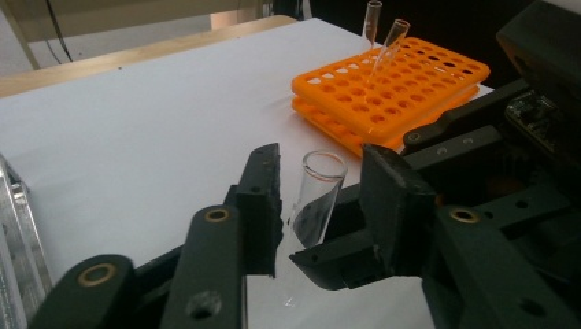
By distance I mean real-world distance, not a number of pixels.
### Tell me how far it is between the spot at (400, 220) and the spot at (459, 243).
approximately 1.5 centimetres

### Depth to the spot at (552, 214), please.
approximately 9.1 centimetres

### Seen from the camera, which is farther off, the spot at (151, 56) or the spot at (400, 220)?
the spot at (151, 56)

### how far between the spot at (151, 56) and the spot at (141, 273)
approximately 49.1 centimetres

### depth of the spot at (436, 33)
approximately 96.4 centimetres

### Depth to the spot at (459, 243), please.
approximately 6.1 centimetres

